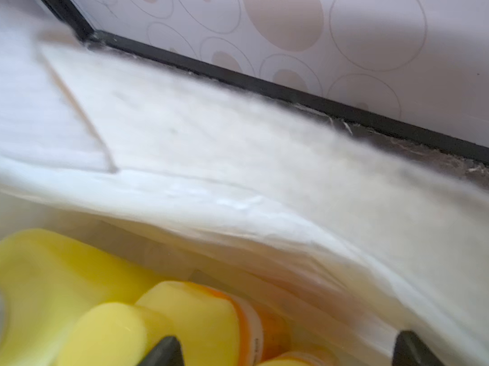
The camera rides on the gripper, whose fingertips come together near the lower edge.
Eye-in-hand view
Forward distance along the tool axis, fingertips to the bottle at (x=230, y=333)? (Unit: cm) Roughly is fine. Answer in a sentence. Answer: Along the tool axis, the bottle at (x=230, y=333) sits beyond the tool tip by 2 cm.
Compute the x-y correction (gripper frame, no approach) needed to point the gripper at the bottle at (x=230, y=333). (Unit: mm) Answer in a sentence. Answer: To line the gripper up with the bottle at (x=230, y=333) in its own frame, it should move 24 mm left and 21 mm down.
